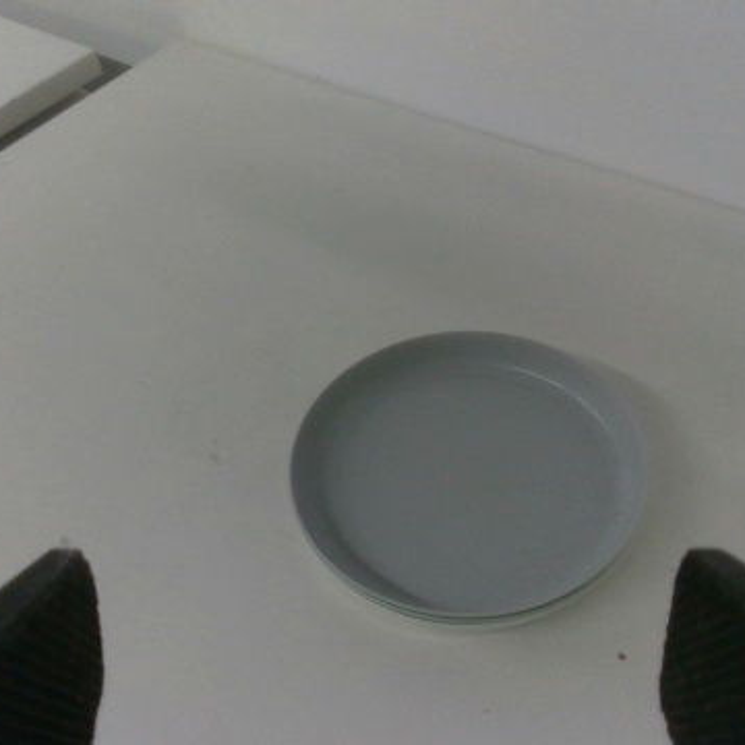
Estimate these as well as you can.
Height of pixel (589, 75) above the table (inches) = 2.9
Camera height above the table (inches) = 16.3
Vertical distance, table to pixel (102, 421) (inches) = 0.0
